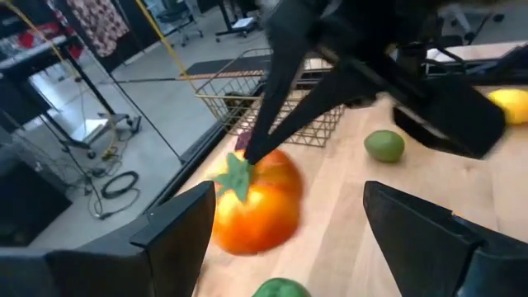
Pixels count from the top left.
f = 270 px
If the camera were rotated 180 degrees about its viewing axis, would the lime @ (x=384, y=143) appear to the left of the gripper?
=> yes
If I'm facing the camera, should I look to my left or right of the lime to find the green pepper @ (x=285, y=285)?
=> right
With depth measured from the camera, does `depth(the lime) < depth(the green pepper @ (x=285, y=285))` hold?
=> no
Discarding the one that sits lower in the picture, which of the lime or the green pepper @ (x=285, y=285) is kept?
=> the lime
If the photo were a map with north at the top, would the green pepper @ (x=285, y=285) be north of the lime?
=> no
